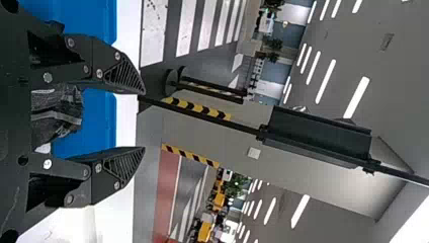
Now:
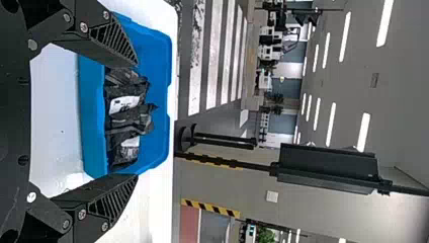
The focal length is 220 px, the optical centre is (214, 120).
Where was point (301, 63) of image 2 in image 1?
[308, 7]
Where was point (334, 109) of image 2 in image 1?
[332, 66]
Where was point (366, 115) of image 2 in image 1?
[365, 80]
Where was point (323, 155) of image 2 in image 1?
[315, 125]
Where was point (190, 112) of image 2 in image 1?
[178, 53]
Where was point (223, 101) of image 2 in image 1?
[217, 42]
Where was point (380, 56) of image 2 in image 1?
[400, 14]
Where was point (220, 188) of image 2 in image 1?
[202, 139]
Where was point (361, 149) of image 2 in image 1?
[350, 112]
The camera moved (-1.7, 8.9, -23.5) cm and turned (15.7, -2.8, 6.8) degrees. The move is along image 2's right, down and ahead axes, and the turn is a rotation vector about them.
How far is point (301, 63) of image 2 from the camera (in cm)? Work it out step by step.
Same point in image 1: (308, 7)
Lens distortion: small
Corrected for the turn = (308, 7) rotated by (-15.7, 2.8, -6.8) degrees = (301, 64)
Parallax in y = 64 - 63 = 1 px, too small to triangulate
Estimated depth ≈ 1073.9 cm
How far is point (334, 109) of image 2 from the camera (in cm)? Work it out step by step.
Same point in image 1: (332, 66)
Lens distortion: small
Corrected for the turn = (332, 66) rotated by (-15.7, 2.8, -6.8) degrees = (338, 113)
Parallax in x = 338 - 334 = 4 px, too small to triangulate
Estimated depth ≈ 595.0 cm
